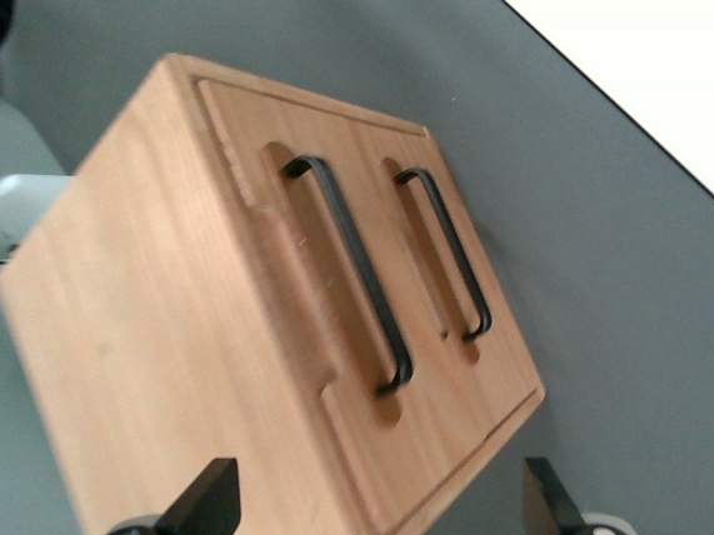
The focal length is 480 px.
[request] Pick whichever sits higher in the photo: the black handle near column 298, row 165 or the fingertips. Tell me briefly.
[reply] In the photo, the black handle near column 298, row 165 appears higher than the fingertips.
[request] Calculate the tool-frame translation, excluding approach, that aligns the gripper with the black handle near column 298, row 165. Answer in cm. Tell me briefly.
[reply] Move the gripper 6.4 centimetres left and 12.1 centimetres up.
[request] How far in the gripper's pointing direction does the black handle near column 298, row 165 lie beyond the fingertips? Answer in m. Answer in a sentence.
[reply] In the gripper's forward direction, the gap from the tips to the black handle near column 298, row 165 measures 0.186 metres.
